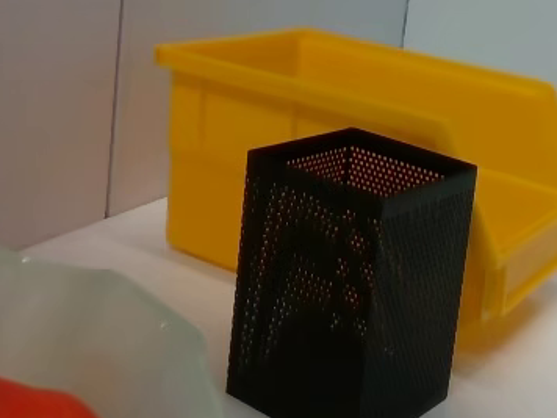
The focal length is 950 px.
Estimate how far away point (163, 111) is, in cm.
61.2
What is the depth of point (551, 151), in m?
0.549
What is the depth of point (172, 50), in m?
0.510
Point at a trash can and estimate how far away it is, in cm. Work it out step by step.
Position in the image: (380, 147)
Opposite edges: (236, 275), (459, 300)
Size in pixels = √((459 - 236)² + (300 - 275)²) = 224 px
Real size ≈ 9.6 cm
Depth = focal length × real size / size in pixels = 950 × 9.6 / 224 = 40.7 cm
